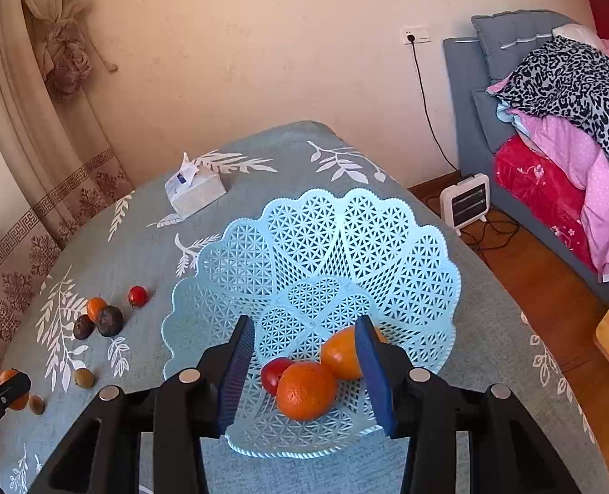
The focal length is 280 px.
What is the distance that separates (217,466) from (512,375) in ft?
0.69

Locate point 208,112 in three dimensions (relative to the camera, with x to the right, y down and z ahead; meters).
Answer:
(-0.415, -0.588, 1.065)

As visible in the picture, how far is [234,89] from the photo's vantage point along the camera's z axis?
103.7 cm

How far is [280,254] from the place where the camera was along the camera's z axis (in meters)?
0.27

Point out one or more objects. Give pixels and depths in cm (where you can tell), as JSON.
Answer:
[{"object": "small heater", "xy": [466, 204], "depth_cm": 115.2}, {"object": "light blue lattice basket", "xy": [351, 238], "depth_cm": 24.6}, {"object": "tomato", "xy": [275, 373]}]

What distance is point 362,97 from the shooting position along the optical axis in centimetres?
116.2

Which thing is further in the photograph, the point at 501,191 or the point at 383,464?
the point at 501,191

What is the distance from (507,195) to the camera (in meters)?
1.09

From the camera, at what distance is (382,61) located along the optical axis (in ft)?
3.51

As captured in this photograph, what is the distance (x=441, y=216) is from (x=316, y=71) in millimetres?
865

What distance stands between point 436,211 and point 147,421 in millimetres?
1525

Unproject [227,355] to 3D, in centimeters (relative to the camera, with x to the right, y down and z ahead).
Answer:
(-2.6, 3.7, 8.8)

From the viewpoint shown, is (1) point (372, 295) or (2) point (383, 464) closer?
(2) point (383, 464)

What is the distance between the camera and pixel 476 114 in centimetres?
110.5

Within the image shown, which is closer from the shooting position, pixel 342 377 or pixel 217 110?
pixel 342 377

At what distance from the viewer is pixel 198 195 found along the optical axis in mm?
442

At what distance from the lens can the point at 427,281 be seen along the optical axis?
0.18 metres

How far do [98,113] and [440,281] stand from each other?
1422mm
